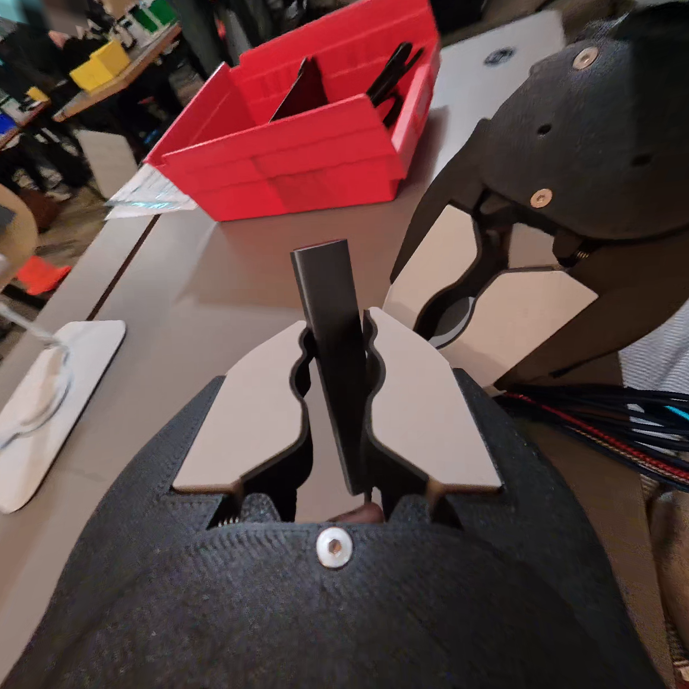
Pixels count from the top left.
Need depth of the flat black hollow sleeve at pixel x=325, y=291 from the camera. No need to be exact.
~0.11 m.
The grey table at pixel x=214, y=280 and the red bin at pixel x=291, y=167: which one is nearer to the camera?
The red bin.
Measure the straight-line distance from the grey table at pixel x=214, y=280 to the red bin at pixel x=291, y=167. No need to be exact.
~0.16 m.
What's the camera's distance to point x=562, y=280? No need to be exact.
~0.09 m.
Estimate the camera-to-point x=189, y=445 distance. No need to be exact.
~0.07 m.
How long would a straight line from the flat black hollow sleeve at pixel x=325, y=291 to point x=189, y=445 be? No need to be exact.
~0.07 m.
